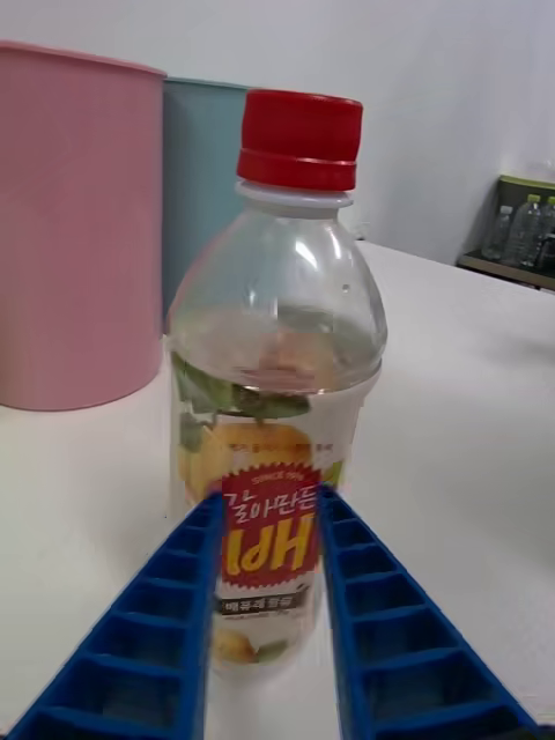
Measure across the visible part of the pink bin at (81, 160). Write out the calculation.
Physical size ≈ 22.0 cm
Edges: (82, 54), (82, 406)
Size in the image = 406 − 54 = 352 px
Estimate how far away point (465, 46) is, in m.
0.919
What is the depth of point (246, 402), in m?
0.127
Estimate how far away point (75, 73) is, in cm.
23.8
